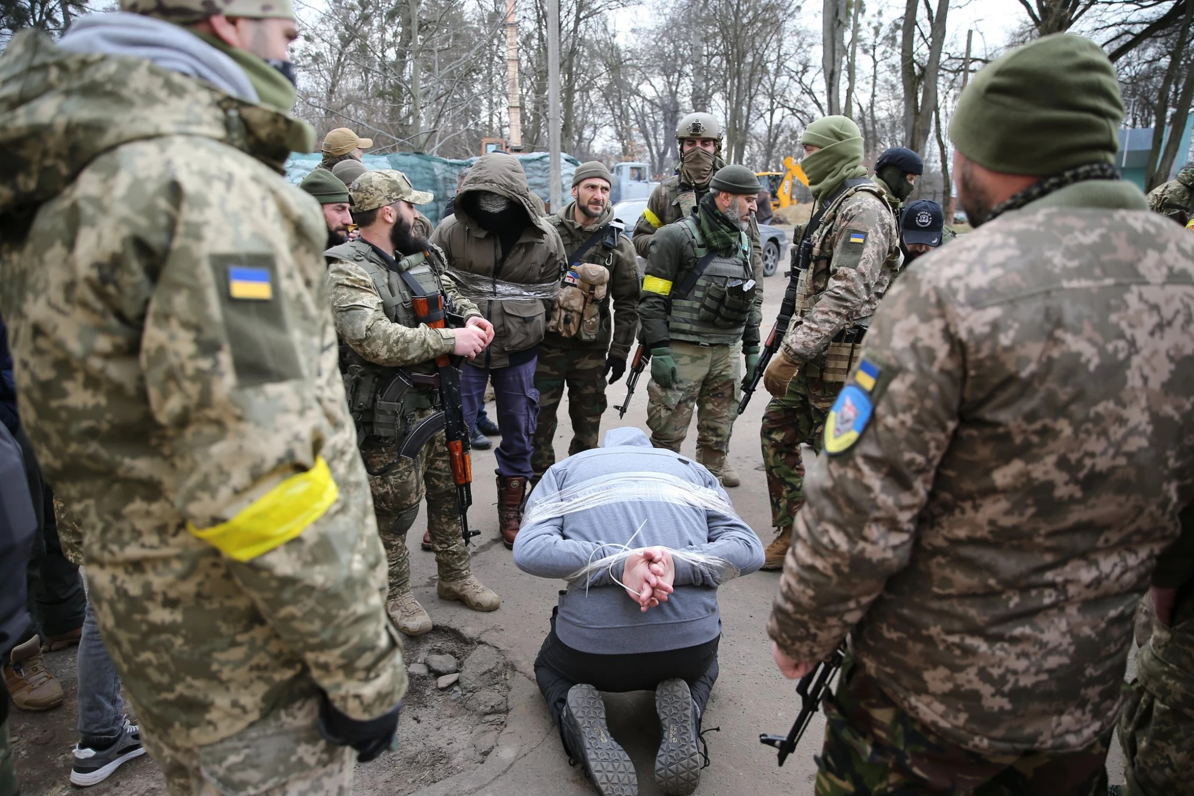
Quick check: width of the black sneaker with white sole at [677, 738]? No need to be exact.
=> 0.1 m
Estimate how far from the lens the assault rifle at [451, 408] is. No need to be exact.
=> I'd estimate 3.1 m.
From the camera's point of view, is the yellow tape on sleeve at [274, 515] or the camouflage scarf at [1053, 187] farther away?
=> The camouflage scarf, by depth.
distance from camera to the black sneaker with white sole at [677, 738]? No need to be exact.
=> Approximately 2.3 m.
